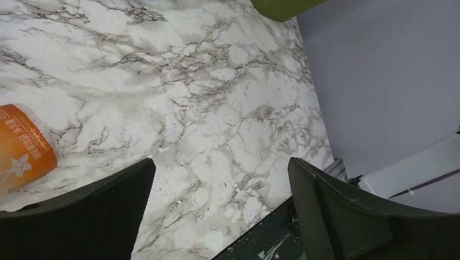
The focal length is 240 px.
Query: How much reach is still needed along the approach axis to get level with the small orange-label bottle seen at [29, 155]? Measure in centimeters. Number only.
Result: 1.7
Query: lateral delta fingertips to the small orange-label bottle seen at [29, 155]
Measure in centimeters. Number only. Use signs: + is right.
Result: -14.2
